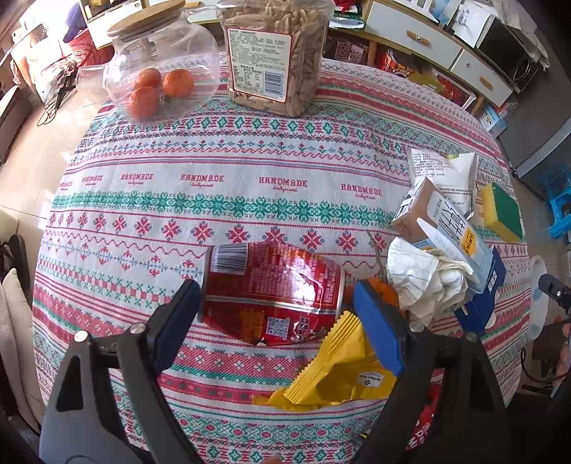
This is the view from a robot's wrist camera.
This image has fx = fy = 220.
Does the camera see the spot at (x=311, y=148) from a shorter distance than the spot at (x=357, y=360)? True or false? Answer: False
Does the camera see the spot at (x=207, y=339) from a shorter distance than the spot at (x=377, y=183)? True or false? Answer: True
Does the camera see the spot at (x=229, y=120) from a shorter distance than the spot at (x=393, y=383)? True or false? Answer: False
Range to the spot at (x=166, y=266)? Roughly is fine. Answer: Its depth is about 155 millimeters.
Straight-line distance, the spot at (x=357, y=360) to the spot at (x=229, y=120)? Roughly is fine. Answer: I'd say 230 millimeters.
